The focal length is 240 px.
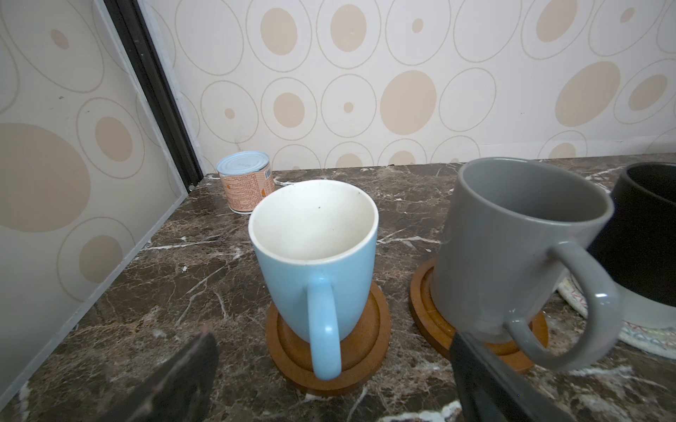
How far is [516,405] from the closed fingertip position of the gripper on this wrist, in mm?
58

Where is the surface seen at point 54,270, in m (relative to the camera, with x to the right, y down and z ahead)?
(-0.311, 0.061, 0.262)

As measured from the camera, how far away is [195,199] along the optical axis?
38.9cm

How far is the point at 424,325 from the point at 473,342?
0.126m

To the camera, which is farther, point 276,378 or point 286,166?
point 286,166

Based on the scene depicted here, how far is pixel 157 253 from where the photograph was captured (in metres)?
0.294

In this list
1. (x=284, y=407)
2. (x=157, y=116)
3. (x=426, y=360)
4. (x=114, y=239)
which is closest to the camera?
(x=284, y=407)

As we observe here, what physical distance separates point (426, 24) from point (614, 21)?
0.999ft

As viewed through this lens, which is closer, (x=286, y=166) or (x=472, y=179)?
(x=472, y=179)

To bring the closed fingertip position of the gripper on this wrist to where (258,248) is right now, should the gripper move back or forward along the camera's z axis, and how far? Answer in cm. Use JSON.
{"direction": "forward", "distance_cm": 3.5}

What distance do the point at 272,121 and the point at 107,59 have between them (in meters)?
0.239

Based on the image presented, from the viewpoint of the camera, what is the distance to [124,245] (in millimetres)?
351

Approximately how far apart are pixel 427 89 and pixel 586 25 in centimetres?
25.7

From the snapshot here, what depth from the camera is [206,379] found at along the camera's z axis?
0.086m

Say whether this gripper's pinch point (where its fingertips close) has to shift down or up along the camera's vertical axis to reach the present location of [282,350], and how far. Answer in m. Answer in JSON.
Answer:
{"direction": "down", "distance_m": 0.052}

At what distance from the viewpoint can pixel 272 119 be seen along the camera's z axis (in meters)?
0.453

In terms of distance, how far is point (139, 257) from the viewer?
0.954ft

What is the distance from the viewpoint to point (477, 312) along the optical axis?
176mm

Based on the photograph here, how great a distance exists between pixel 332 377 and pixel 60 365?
0.799ft

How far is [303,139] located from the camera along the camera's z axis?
0.473 meters

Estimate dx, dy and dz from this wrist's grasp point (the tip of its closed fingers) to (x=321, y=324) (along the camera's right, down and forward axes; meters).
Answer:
(-0.006, -0.001, 0.014)

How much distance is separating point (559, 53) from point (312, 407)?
0.606m

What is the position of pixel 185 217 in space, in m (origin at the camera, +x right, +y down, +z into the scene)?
(-0.222, 0.009, 0.353)

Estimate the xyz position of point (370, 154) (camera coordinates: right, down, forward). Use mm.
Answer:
(75, -110, 493)

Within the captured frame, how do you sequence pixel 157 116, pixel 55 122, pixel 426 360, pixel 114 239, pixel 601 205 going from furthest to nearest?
pixel 157 116, pixel 114 239, pixel 55 122, pixel 426 360, pixel 601 205

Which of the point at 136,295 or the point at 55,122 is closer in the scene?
the point at 136,295

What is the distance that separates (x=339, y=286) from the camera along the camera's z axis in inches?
5.23
